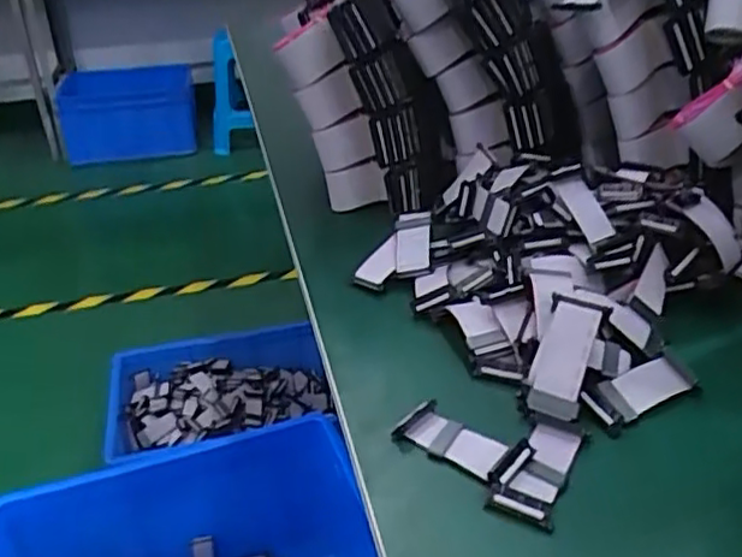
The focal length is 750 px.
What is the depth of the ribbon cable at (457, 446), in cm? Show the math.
Edge pixels: (405, 416), (501, 462)
True size ≈ 7.6 cm
Size in the image = √((501 − 405)² + (462 − 416)²) = 106 px
Distance from the camera = focal length × true size ÷ size in the image = 750 × 7.6 ÷ 106 = 53.8 cm
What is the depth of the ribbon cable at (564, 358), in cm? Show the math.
Edge pixels: (578, 304), (549, 417)
True size ≈ 8.8 cm
Size in the image = √((578 − 549)² + (417 − 304)²) = 117 px
Distance from the camera = focal length × true size ÷ size in the image = 750 × 8.8 ÷ 117 = 56.4 cm
